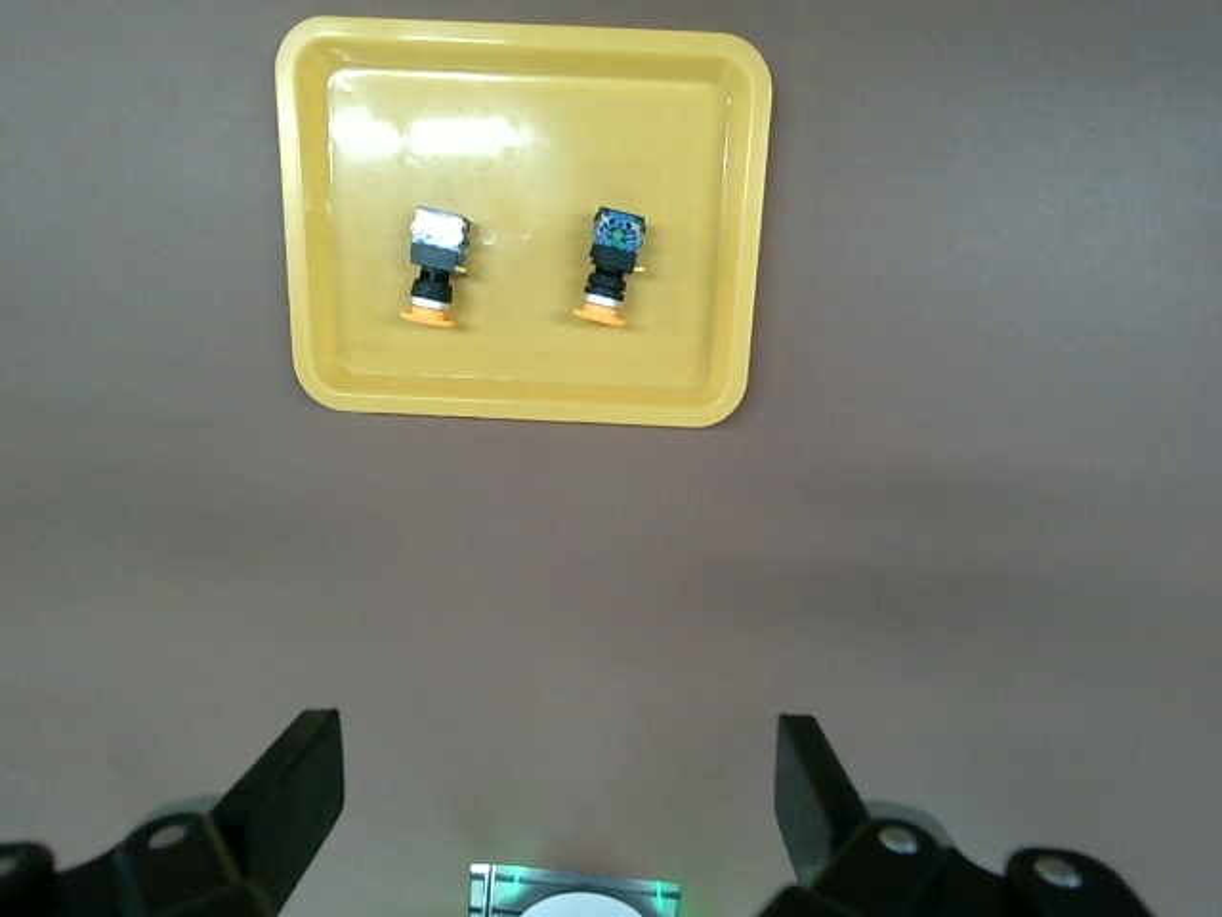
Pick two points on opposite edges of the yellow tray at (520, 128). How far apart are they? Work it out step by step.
True size ≈ 33.5 cm
Opposite edges: (284, 212), (759, 232)
Size in the image = √((759 − 284)² + (232 − 212)²) = 475 px
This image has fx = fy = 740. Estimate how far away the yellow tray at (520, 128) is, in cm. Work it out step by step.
Distance from the camera = focal length × true size ÷ size in the image = 740 × 33.5 ÷ 475 = 52.2 cm
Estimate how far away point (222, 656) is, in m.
0.64
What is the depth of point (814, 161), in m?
0.53
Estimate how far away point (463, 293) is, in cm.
55.7
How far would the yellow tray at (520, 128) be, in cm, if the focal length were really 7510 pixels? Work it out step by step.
Distance from the camera = focal length × true size ÷ size in the image = 7510 × 33.5 ÷ 475 = 529.7 cm
